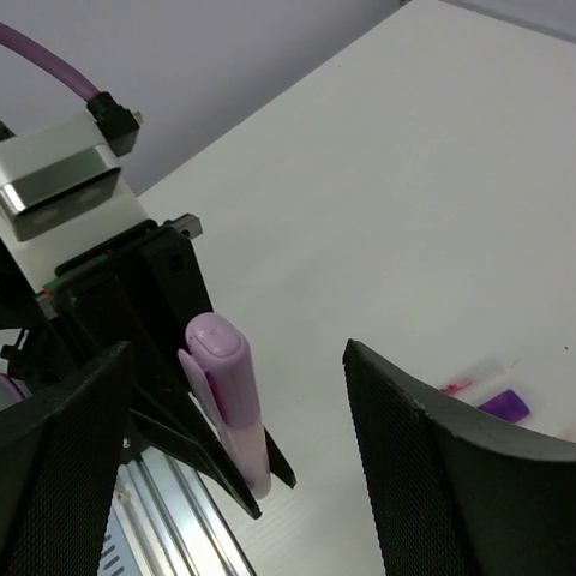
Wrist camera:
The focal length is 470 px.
With respect to the small purple cap seen at [505, 405], the pink pen seen at [217, 366] is positioned to the left in the frame.
Pushing the pink pen seen at [217, 366] to the small purple cap seen at [505, 405] moves it, in depth from the camera, farther
